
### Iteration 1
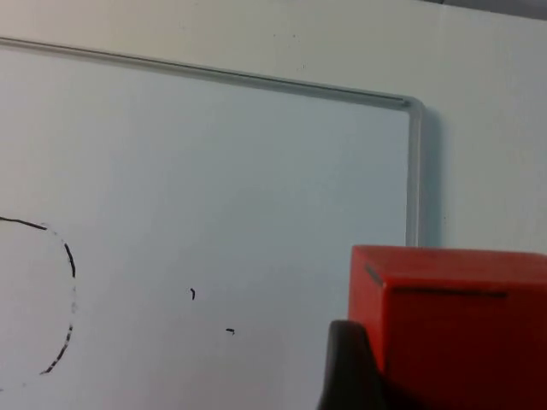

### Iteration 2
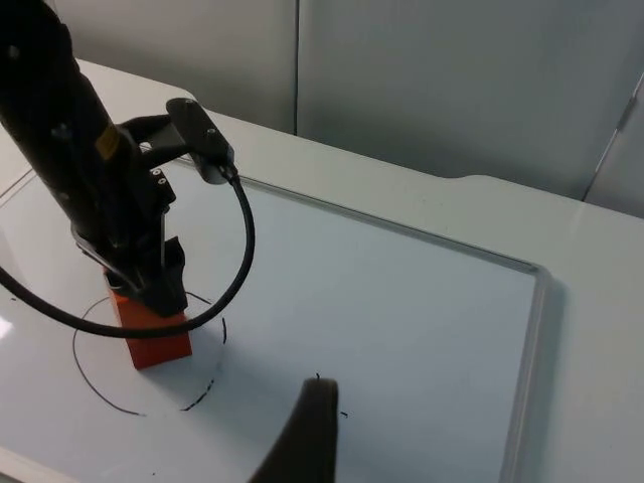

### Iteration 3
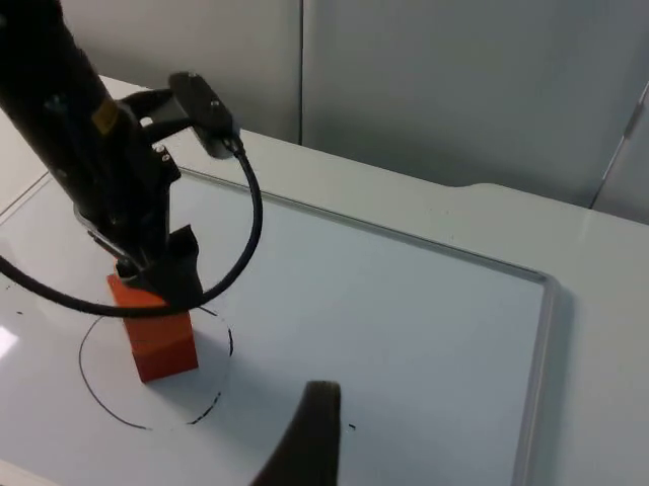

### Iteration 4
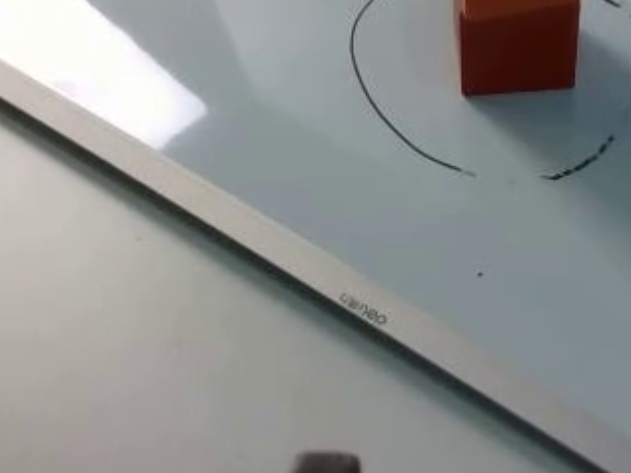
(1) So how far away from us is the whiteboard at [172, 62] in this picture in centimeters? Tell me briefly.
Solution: Looks like 56.3 centimetres.
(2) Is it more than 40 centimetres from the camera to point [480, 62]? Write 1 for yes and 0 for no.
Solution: 1
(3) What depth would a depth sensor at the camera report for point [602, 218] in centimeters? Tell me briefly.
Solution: That's 47.8 centimetres.
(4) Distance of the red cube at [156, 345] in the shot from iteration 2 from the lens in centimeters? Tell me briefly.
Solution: It's 52.0 centimetres away.
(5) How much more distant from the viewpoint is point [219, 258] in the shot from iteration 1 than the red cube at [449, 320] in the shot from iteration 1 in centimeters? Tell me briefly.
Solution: 33.0 centimetres, approximately.
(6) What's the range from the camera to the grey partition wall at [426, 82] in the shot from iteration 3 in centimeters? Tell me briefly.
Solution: 74.5 centimetres.
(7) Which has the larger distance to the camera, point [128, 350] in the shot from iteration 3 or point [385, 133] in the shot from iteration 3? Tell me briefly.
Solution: Point [385, 133] in the shot from iteration 3 is more distant.
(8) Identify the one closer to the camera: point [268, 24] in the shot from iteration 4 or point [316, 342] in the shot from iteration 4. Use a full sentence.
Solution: Point [316, 342] in the shot from iteration 4 is the nearer one.
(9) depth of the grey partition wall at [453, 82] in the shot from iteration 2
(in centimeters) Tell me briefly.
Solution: Around 73.3 centimetres.
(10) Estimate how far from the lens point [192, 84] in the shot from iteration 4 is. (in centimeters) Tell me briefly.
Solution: Around 55.3 centimetres.
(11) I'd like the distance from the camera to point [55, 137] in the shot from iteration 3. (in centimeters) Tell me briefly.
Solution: It's roughly 33.3 centimetres from the lens.
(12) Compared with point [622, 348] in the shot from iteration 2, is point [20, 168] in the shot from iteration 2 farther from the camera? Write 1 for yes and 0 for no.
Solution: 1
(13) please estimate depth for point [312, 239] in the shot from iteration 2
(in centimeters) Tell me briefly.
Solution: 65.9 centimetres from the camera.
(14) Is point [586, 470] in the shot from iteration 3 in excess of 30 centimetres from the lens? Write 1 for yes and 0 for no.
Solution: 1
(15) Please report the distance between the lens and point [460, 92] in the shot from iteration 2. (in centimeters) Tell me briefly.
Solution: 73.9 centimetres.
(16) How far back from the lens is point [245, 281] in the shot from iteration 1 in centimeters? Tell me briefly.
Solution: I'd estimate 41.4 centimetres.
